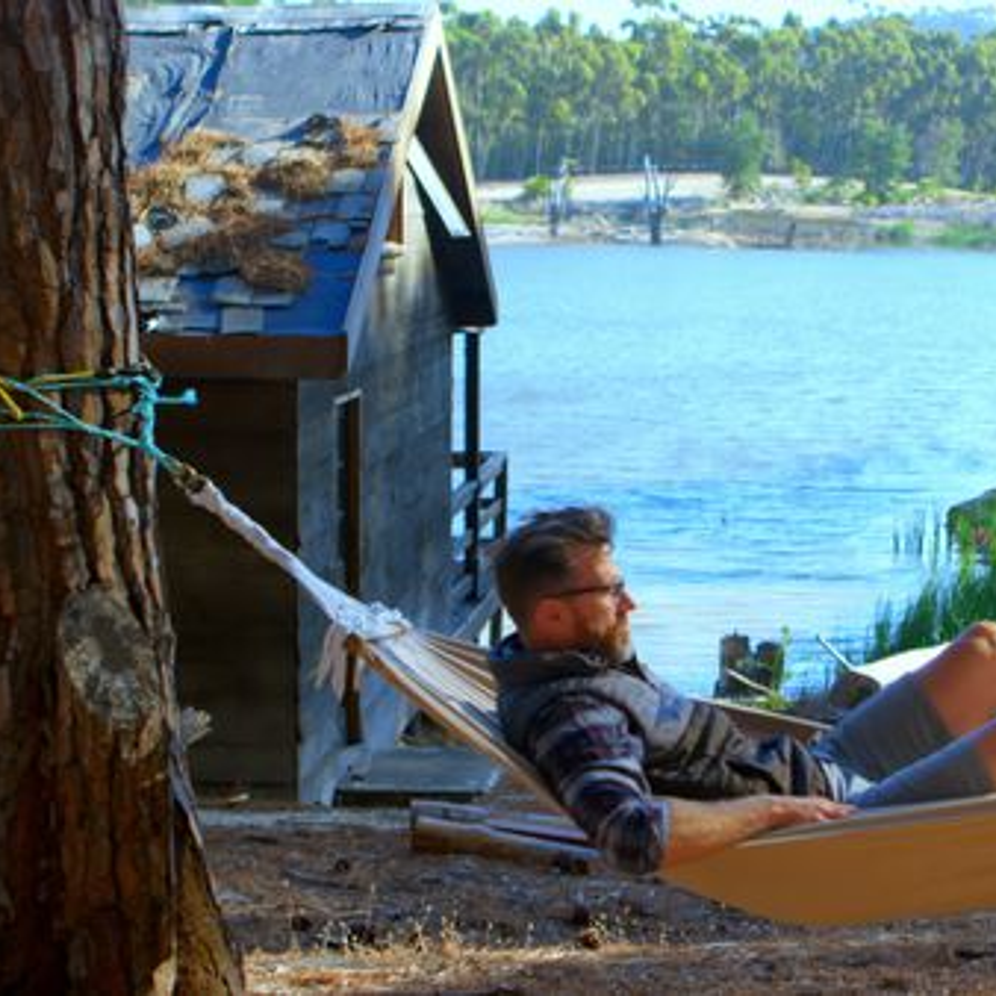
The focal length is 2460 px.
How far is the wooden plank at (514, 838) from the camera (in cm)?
493.4
